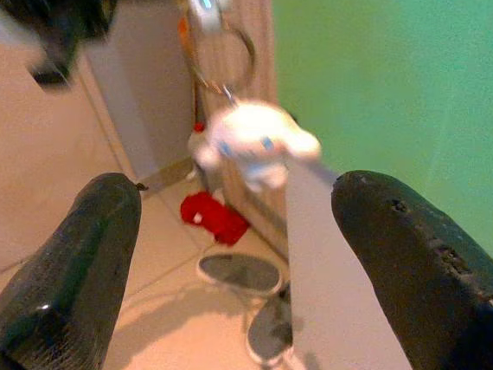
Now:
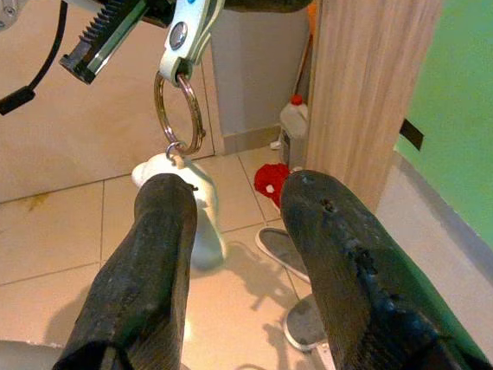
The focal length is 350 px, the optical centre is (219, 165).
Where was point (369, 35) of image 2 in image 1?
[239, 51]
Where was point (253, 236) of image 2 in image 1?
[194, 269]
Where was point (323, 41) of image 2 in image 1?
[204, 66]
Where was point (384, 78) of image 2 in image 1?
[262, 85]
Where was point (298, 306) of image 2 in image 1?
[255, 323]
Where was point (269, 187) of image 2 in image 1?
[196, 217]
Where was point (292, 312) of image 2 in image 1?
[251, 330]
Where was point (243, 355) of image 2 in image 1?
out of view
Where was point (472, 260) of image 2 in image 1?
hidden
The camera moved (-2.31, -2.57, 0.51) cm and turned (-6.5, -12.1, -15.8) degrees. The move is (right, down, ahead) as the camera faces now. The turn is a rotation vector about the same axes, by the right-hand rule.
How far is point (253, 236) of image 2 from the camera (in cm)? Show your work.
Match in image 1: (194, 269)
Lens distortion: small
Corrected for the turn = (194, 269) rotated by (6.5, 12.1, 15.8) degrees = (246, 227)
Shift in y = 227 − 236 = -9 px, too small to triangulate
Depth ≈ 107.7 cm
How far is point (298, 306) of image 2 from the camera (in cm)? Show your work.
Match in image 1: (255, 323)
Lens distortion: small
Corrected for the turn = (255, 323) rotated by (6.5, 12.1, 15.8) degrees = (289, 295)
Shift in y = 295 − 306 = -11 px
Pixels from centre = 295 − 165 = 130 px
Depth = (focal length × move down − pixels from centre × move ahead) ÷ shift = (350 × (-2.57) − 130 × 0.51) ÷ (-11) = (-899.5 − 66.3) ÷ (-11) = -965.8 ÷ (-11) = 87.8 cm
